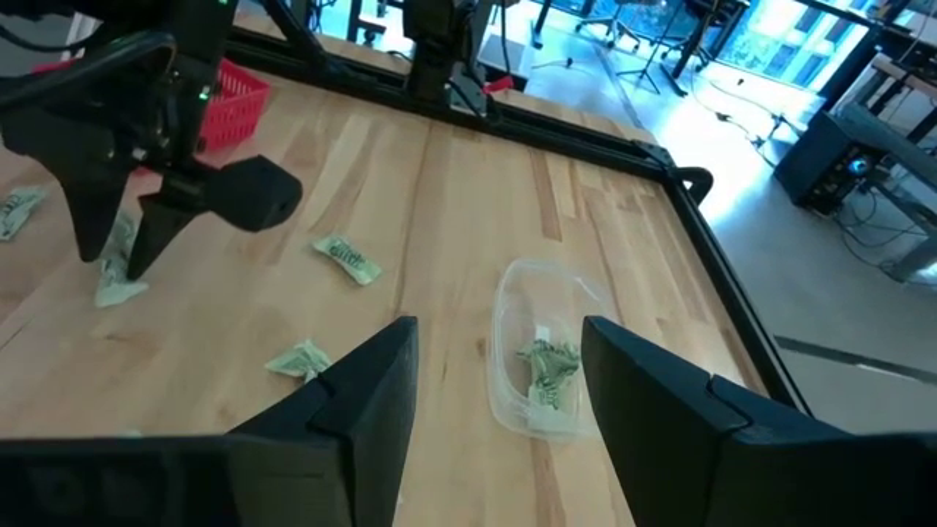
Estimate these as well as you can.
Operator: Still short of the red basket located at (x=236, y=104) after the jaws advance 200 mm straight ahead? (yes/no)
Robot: Yes.
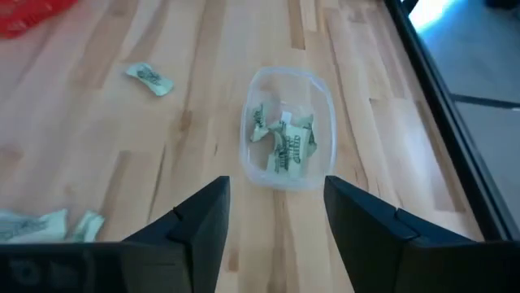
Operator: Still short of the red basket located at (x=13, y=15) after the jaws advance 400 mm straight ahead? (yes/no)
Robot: No.
